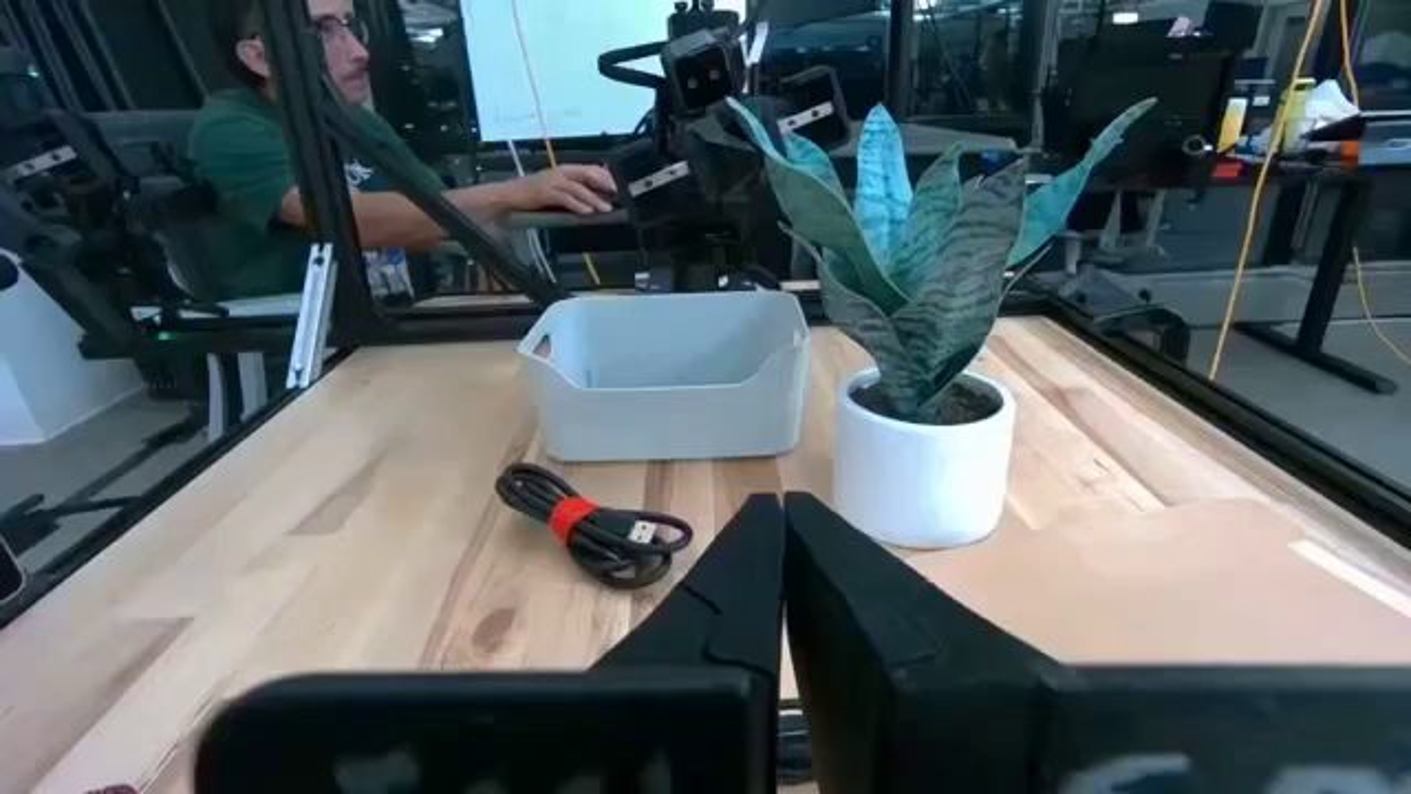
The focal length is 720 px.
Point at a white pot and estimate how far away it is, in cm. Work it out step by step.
Pixel: (927, 459)
Opposite edges: (836, 455), (1008, 463)
Span in pixels = sqrt((1008 - 836)**2 + (463 - 455)**2) = 172 px
True span ~ 9.2 cm
Depth = focal length * true span / span in pixels = 720 * 9.2 / 172 = 38.5 cm
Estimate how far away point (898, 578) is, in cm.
7.5
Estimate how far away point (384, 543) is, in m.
0.412
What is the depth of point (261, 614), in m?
0.358
